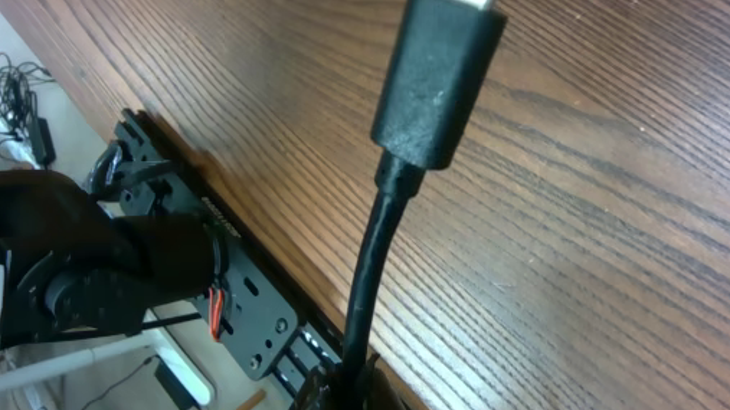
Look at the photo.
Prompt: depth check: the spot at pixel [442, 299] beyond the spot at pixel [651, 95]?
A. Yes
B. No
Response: A

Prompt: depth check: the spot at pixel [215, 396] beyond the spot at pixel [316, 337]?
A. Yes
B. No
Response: A

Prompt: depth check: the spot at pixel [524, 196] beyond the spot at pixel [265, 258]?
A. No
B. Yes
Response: A

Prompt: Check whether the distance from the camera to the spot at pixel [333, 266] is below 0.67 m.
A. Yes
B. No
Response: A

